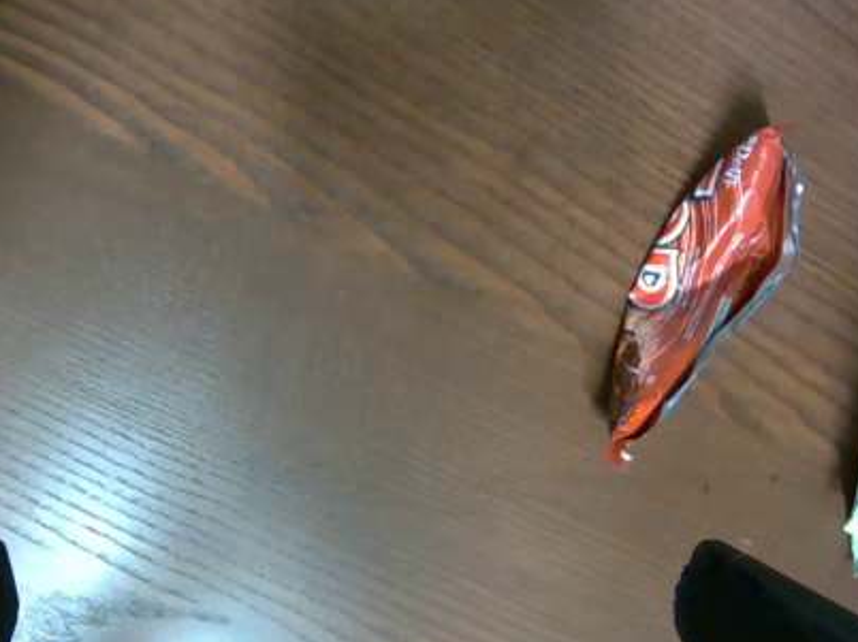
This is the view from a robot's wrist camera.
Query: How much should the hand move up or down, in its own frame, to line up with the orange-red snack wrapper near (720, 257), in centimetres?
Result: You'd move 3 centimetres down.
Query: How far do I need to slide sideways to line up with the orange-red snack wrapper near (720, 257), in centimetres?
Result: That's 17 centimetres to the right.
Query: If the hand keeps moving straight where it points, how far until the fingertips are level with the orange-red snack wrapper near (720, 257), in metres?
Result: It's 0.23 metres.
